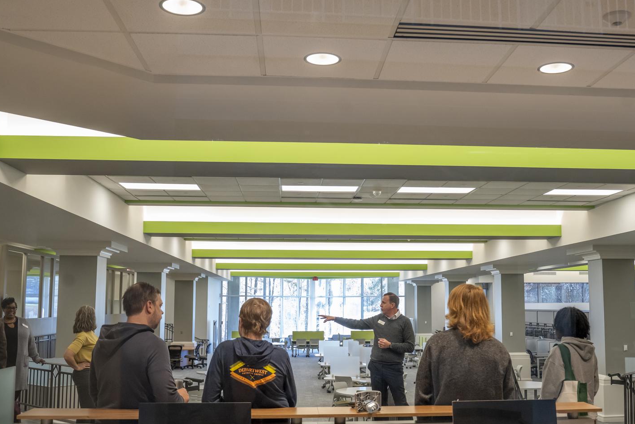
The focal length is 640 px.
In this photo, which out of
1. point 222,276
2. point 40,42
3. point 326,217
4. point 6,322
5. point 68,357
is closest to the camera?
point 40,42

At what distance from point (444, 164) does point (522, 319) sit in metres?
11.2

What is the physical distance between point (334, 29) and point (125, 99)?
1.60 metres

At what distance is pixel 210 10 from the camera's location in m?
2.85

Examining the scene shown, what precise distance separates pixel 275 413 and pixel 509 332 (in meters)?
13.1

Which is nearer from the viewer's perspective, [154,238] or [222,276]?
[154,238]

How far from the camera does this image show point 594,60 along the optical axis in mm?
3333

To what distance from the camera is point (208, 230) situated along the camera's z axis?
11.0 m

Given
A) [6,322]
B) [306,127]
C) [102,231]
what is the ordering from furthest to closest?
[102,231], [6,322], [306,127]

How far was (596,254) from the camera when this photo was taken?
10548 mm

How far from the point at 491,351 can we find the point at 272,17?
2.15 metres

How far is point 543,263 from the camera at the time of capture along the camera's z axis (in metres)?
15.0

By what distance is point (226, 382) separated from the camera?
3.58 metres

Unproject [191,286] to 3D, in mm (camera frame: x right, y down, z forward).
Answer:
(-4035, 2412, 20833)

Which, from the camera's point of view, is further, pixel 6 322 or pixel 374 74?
pixel 6 322

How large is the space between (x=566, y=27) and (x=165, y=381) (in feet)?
8.82

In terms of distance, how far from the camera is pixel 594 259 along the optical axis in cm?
1076

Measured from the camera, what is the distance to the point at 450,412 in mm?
3406

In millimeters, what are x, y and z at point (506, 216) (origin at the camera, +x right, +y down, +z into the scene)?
(3333, 75, 11008)

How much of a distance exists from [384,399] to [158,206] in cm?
517

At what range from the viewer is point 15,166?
18.8 ft

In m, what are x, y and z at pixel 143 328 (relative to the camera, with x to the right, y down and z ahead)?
(-0.94, 0.63, 3.51)

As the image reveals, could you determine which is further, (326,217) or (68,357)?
(326,217)
